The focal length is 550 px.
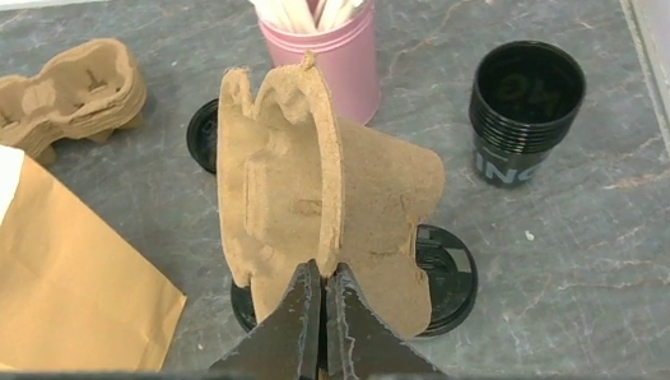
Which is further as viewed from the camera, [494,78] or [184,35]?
[184,35]

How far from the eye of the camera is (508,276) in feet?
1.69

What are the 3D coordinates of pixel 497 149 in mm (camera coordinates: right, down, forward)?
(142, -35, 484)

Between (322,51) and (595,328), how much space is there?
0.35m

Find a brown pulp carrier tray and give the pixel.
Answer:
[316, 204]

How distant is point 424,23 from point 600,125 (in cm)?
23.5

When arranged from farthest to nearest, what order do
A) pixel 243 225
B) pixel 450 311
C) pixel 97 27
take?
1. pixel 97 27
2. pixel 450 311
3. pixel 243 225

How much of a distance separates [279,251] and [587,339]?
38.1cm

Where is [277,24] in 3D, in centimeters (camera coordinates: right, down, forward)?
(-5.2, -14.7, 49.8)

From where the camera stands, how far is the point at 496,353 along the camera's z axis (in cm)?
48.4

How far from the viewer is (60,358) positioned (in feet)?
1.20

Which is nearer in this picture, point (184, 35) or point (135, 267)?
point (135, 267)

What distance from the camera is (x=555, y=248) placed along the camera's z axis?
52.4 centimetres

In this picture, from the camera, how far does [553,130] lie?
1.464 ft

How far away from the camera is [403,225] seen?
0.595 feet

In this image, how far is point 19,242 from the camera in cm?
30.8

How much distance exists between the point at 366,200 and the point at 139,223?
48.2cm

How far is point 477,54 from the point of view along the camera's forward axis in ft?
2.11
